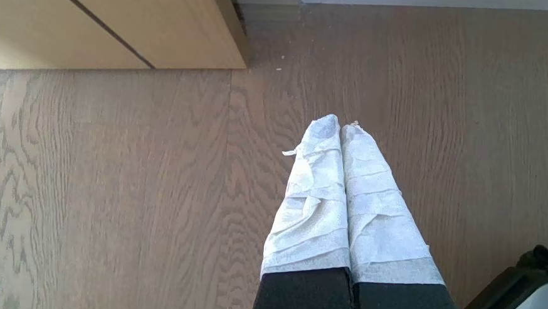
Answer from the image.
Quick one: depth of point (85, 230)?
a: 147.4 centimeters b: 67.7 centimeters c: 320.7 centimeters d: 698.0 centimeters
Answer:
b
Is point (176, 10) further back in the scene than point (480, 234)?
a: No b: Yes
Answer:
a
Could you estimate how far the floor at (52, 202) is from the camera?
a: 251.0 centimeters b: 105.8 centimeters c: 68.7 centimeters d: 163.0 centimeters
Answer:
c
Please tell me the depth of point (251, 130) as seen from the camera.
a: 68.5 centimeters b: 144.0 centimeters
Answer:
a
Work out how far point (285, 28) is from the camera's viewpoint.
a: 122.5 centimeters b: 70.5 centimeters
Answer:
b
